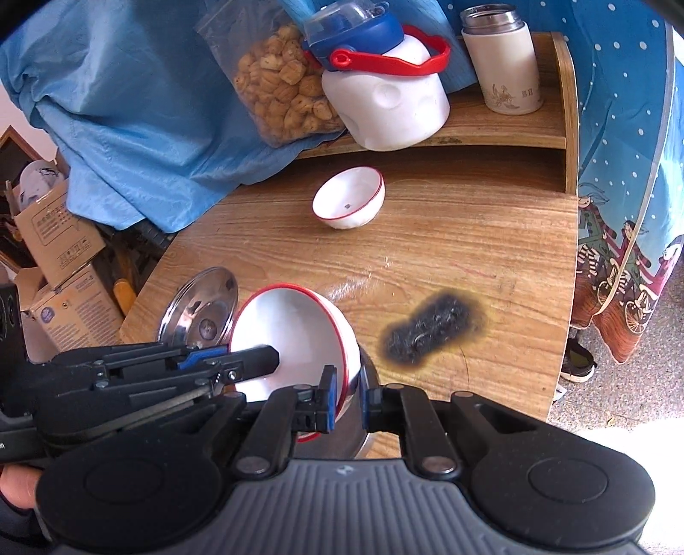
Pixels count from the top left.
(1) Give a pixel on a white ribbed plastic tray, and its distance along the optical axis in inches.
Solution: Can't see any white ribbed plastic tray.
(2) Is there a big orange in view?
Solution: Nope.
